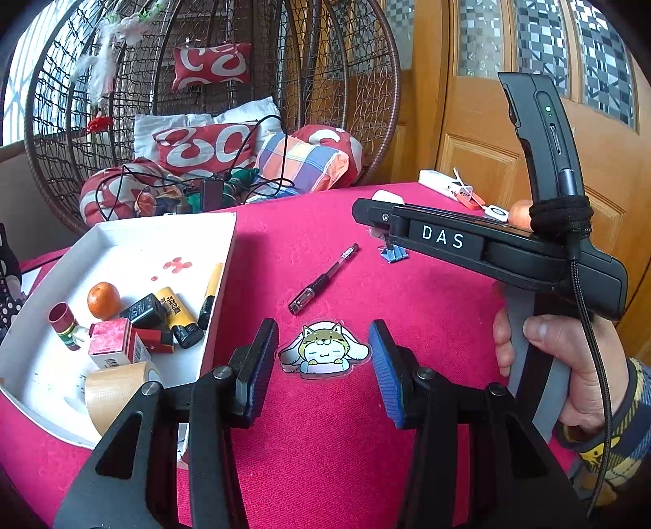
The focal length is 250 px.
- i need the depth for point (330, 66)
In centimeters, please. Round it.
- 70cm
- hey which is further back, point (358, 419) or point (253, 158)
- point (253, 158)
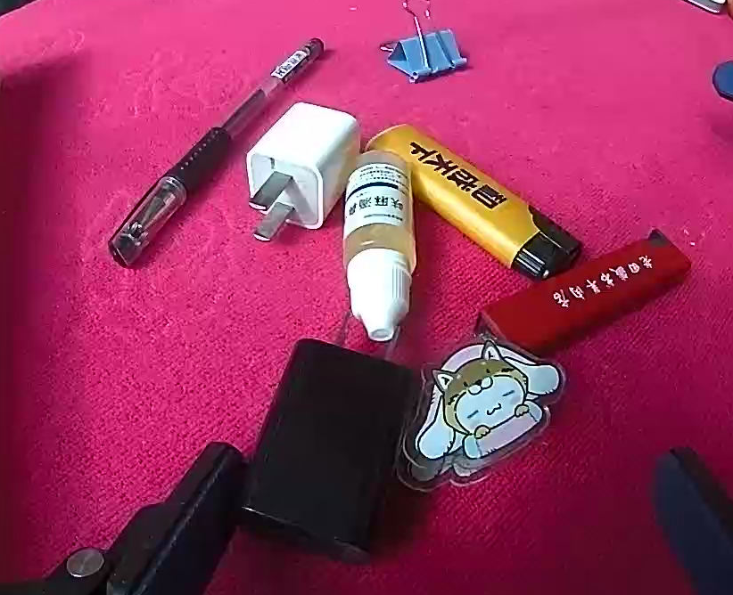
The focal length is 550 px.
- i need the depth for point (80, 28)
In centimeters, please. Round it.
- 26cm
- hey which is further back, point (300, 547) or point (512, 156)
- point (512, 156)
